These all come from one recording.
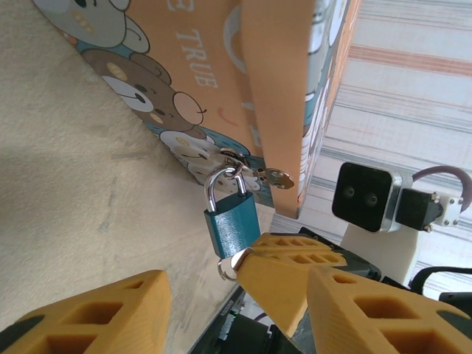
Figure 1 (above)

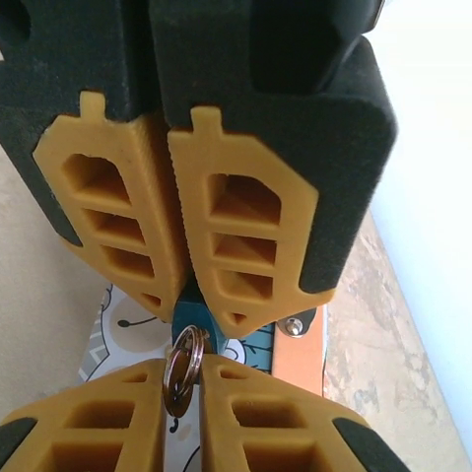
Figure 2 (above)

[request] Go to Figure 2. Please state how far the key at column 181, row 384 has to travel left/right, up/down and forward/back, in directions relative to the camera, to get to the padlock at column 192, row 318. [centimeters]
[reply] 0.3 cm right / 1.3 cm up / 0.6 cm forward.
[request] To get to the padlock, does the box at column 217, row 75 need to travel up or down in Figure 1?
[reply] Down.
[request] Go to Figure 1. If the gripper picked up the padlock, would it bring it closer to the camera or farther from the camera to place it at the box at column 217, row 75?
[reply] Closer.
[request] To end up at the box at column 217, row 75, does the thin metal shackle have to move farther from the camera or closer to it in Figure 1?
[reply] Closer.
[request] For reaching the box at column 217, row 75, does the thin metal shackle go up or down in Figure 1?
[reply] Up.
